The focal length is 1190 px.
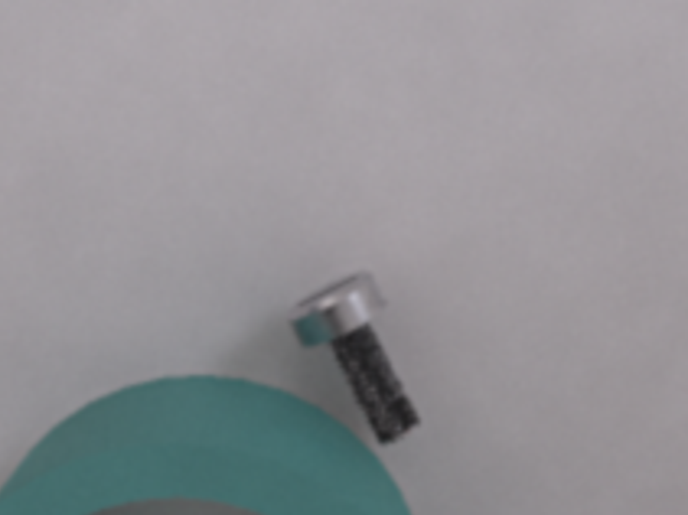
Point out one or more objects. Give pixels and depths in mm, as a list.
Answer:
- bolt [357, 350]: 230 mm

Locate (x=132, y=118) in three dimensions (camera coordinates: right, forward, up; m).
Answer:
(-0.042, 0.236, 0.027)

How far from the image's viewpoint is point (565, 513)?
0.250 m

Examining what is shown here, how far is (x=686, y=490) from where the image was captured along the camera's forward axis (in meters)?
0.250

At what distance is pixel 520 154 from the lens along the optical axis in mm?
239

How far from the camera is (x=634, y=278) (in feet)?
0.798

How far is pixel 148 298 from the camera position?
0.241 m

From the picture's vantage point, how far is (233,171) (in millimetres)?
238

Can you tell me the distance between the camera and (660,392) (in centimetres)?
24.7

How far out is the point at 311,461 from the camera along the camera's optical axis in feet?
0.678
